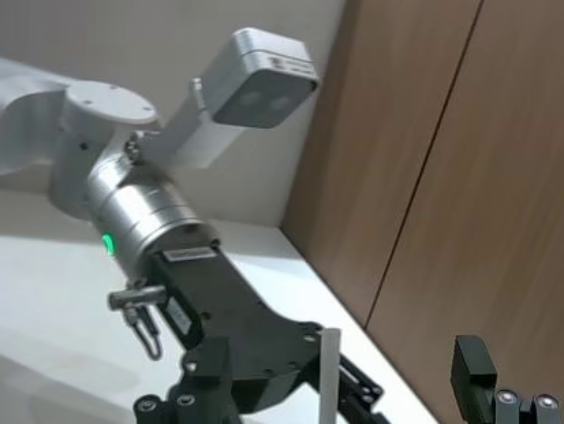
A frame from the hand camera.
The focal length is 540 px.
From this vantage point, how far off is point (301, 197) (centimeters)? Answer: 98.9
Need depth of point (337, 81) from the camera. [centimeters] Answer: 90.3
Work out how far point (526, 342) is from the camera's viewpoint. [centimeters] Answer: 47.6
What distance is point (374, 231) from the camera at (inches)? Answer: 29.3
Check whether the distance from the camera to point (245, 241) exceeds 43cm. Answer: Yes
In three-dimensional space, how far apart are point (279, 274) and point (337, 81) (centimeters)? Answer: 34.7
